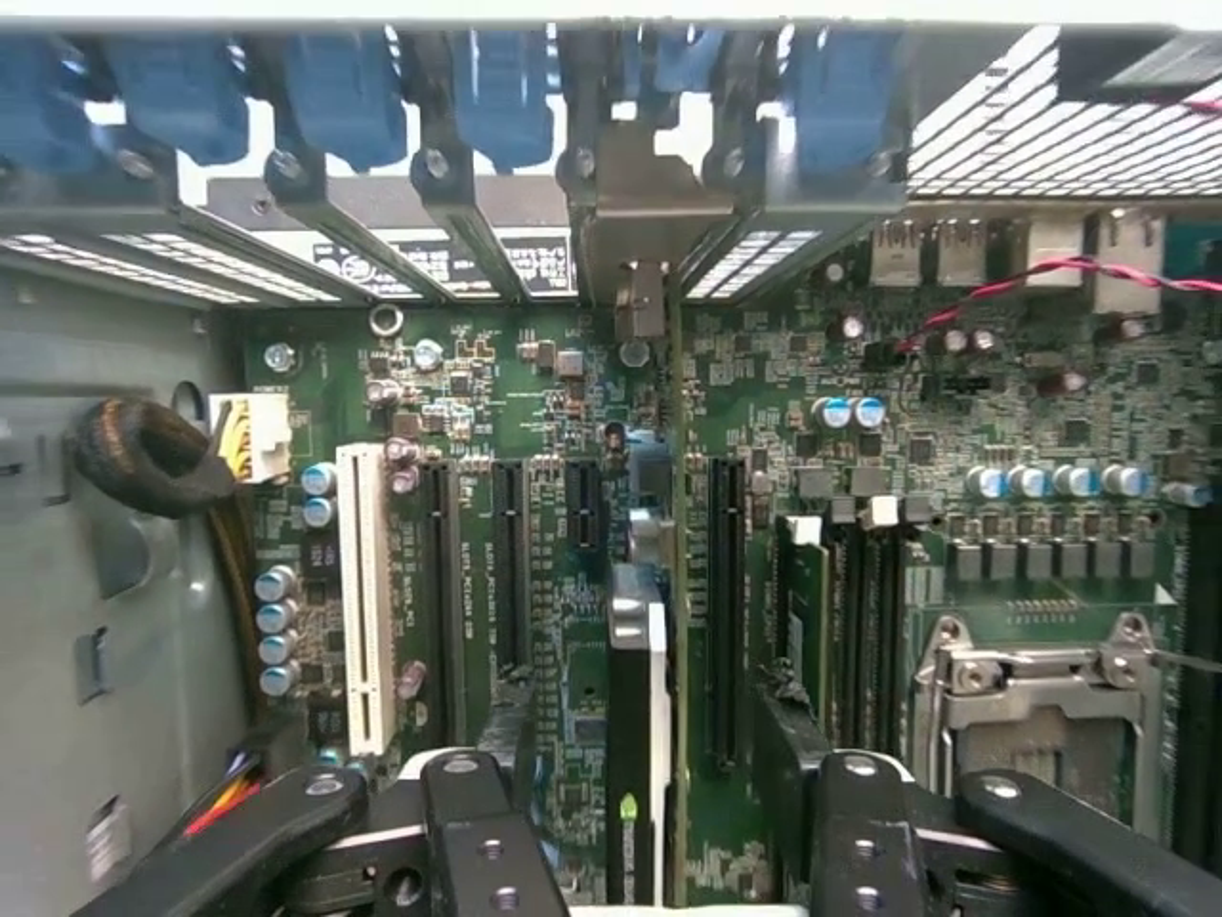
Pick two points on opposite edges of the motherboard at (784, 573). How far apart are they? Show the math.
Actual span ≈ 26.9 cm
Edges: (260, 616), (1183, 541)
Span in the image = √((1183 − 260)² + (616 − 541)²) = 926 px
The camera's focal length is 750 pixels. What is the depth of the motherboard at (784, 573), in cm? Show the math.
Distance from the camera = focal length × actual span ÷ span in the image = 750 × 26.9 ÷ 926 = 21.8 cm
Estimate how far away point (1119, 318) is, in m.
0.21
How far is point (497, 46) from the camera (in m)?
0.09
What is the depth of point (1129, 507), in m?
0.22
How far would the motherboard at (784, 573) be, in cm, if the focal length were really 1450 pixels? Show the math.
Distance from the camera = focal length × actual span ÷ span in the image = 1450 × 26.9 ÷ 926 = 42.1 cm
